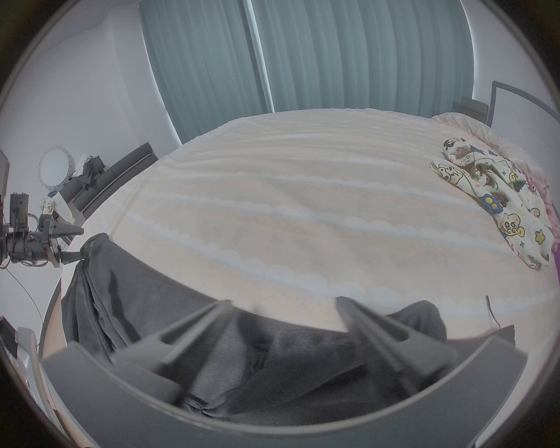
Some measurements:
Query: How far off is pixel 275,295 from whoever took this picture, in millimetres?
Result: 115
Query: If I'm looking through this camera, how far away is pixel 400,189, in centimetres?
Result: 17.3
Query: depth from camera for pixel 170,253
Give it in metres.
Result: 0.167
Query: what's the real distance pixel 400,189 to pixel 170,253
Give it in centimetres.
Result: 31.9
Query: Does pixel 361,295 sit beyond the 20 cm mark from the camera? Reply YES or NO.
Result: NO
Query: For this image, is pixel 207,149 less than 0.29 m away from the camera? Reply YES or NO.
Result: NO
